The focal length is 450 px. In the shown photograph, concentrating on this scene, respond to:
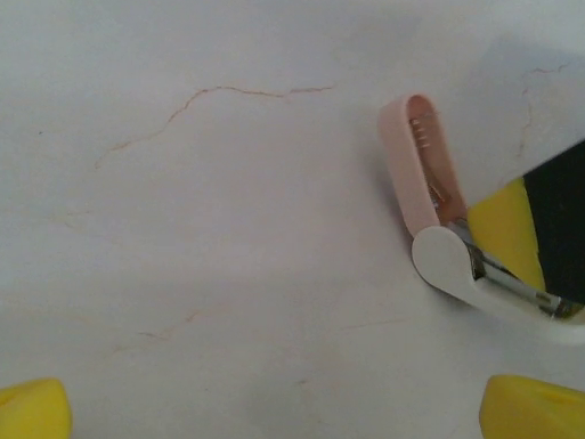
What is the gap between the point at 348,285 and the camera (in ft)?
0.566

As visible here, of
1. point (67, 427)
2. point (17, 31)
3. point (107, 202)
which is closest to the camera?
point (67, 427)

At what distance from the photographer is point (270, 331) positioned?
151 mm

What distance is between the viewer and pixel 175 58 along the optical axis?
20.1 cm

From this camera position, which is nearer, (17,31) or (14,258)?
(14,258)

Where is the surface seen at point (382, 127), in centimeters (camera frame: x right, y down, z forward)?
(3.7, -3.8, 18.9)

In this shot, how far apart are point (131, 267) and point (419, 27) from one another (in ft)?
0.811

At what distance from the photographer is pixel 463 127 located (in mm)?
257

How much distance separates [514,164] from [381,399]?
0.168m

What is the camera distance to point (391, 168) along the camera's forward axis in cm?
19.0

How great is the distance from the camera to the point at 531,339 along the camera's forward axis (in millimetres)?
194

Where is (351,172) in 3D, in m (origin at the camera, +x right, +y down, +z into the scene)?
(0.026, -0.021, 0.205)

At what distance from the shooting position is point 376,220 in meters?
0.195

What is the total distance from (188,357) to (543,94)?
0.298m

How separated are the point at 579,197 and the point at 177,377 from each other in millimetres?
123

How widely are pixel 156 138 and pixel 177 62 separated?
1.85 inches

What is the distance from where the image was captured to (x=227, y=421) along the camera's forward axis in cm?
13.1

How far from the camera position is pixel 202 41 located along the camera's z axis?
0.213 metres

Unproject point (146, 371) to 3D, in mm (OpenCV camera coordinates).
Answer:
(-43, 45, 129)

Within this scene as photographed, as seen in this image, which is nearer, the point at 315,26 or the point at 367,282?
the point at 367,282

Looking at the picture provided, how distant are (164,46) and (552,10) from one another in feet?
1.171

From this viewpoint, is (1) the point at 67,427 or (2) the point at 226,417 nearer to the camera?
(1) the point at 67,427

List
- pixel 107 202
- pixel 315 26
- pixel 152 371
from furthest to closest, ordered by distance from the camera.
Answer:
1. pixel 315 26
2. pixel 107 202
3. pixel 152 371
